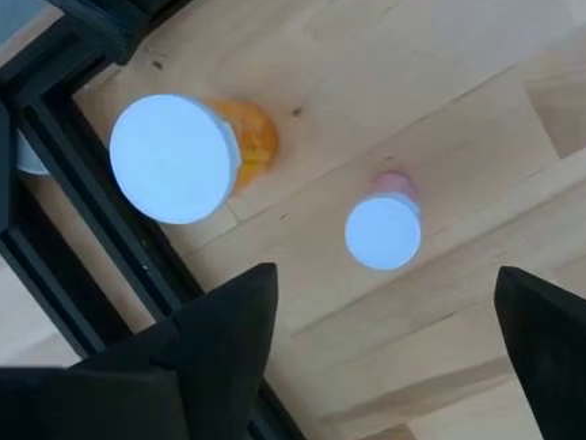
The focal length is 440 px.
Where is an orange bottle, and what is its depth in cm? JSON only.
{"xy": [189, 154], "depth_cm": 14.9}
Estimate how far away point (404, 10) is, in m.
0.189
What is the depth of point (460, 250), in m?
0.213
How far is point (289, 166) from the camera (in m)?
0.215
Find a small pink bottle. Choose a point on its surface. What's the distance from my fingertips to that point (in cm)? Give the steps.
Where the fingertips would meet: at (389, 289), depth ≈ 11.0 cm
Small pink bottle: at (384, 224), depth ≈ 15.0 cm
Forward = object depth - fingertip depth = 15.0 - 11.0 = 4.0 cm
Right of the fingertips ≈ 0.2 cm
Down from the fingertips ≈ -1.5 cm
Total distance = sqrt(forward^2 + right^2 + down^2) = sqrt(4.0^2 + 0.2^2 + (-1.5)^2) = 4.3 cm
